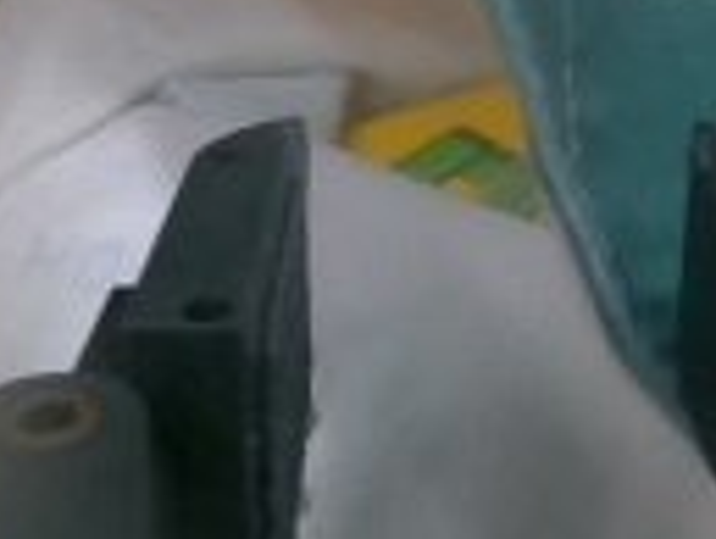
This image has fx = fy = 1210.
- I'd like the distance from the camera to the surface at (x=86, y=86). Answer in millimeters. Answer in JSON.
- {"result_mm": 234}
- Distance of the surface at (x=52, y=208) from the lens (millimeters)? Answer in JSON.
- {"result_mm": 224}
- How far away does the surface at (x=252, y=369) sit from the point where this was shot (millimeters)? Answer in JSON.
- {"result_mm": 74}
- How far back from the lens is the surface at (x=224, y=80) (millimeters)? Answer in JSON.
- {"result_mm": 235}
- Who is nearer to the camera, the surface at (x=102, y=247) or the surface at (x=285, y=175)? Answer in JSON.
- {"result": "surface at (x=285, y=175)"}
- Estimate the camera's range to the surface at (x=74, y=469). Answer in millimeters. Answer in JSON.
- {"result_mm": 66}
